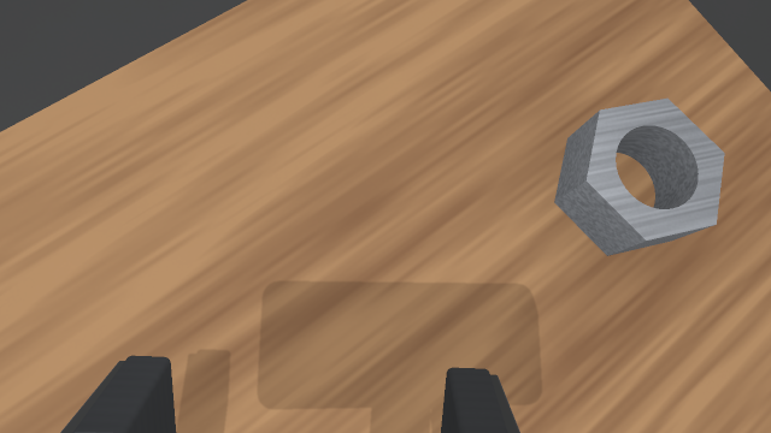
To line up with the nut at column 667, row 165, the gripper must shift right.
The distance from the fingertips to pixel column 394, row 250 is 0.062 metres.
In end-effector coordinates, the vertical delta from the gripper's pointing axis to the nut at column 667, row 165 is 0.028 metres up.
Along its own axes, the gripper should go toward pixel column 252, row 286 by 0.020 metres left and 0.002 metres up.
Pixel column 252, row 286 lies ahead of the gripper tips, along the gripper axis, by 0.048 metres.
To line up with pixel column 125, row 308, the gripper must shift left.
